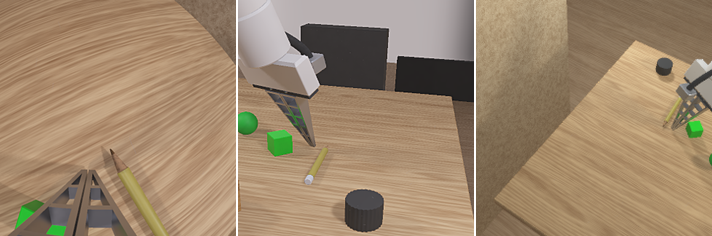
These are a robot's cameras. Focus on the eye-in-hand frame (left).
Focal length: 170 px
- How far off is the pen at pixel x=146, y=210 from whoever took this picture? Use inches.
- 4.5 in
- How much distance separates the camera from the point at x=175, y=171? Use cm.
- 13.9 cm
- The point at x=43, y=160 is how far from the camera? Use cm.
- 12.4 cm
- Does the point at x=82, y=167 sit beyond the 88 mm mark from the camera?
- Yes
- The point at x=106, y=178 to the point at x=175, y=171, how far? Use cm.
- 6.2 cm
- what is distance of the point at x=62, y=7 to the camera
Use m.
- 0.188 m
